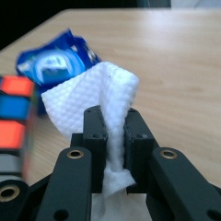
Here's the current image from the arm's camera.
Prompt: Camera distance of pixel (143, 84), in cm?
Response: 28.8 centimeters

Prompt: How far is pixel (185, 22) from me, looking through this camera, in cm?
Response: 39.7 centimeters

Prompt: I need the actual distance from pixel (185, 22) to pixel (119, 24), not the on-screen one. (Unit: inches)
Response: 5.5 inches

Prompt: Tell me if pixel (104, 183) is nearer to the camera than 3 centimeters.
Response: nope

